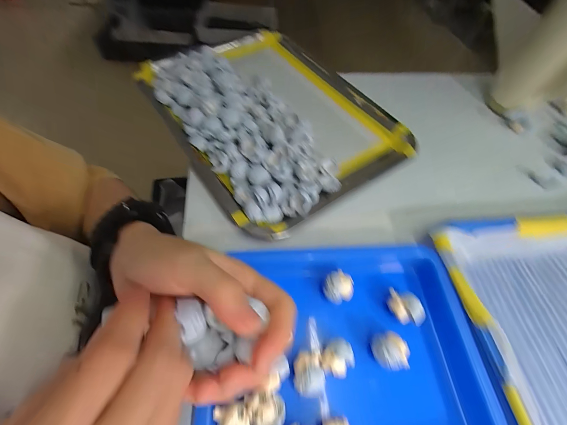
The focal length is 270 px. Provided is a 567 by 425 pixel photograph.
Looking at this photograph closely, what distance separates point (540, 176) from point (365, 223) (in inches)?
9.82

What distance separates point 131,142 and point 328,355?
146.7 cm

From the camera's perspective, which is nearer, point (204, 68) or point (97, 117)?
point (204, 68)

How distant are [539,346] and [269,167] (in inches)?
12.13

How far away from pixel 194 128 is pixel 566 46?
47.4 cm

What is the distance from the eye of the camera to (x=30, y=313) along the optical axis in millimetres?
161

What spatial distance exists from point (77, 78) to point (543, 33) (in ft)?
5.098

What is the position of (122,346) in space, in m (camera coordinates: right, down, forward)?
(-0.068, 0.057, 0.116)

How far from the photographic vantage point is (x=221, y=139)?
0.318 metres

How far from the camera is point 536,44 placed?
37.9 cm

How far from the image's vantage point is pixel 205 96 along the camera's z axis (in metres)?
0.356

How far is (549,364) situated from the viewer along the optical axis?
246 mm

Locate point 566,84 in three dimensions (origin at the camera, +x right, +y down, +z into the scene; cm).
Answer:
(35.4, -16.0, 34.2)

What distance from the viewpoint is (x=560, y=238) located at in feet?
0.954

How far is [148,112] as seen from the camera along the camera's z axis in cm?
120.8

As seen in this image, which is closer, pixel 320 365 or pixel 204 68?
pixel 320 365

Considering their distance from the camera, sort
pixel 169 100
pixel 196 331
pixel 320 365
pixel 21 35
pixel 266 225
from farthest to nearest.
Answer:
pixel 21 35 > pixel 169 100 > pixel 266 225 > pixel 320 365 > pixel 196 331

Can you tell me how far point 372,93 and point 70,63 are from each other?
53.36 inches

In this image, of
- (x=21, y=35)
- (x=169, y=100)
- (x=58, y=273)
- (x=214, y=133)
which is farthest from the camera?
(x=21, y=35)

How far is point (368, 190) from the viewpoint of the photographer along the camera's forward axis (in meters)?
0.324

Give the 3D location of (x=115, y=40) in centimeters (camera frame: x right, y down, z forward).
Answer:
(-90.3, -92.8, 147.2)

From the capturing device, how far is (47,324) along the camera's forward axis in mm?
167

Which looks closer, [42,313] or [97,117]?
[42,313]
